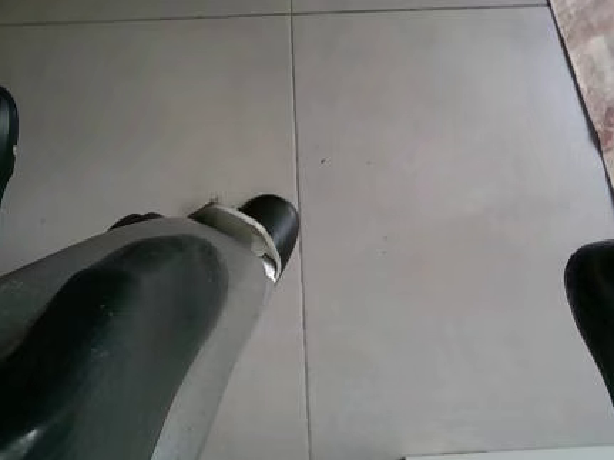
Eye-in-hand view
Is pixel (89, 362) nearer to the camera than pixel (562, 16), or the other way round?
pixel (89, 362)
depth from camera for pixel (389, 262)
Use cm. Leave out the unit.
64.9
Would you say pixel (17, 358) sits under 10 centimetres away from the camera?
yes
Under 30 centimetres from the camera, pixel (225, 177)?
no
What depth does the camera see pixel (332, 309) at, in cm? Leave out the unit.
65.6
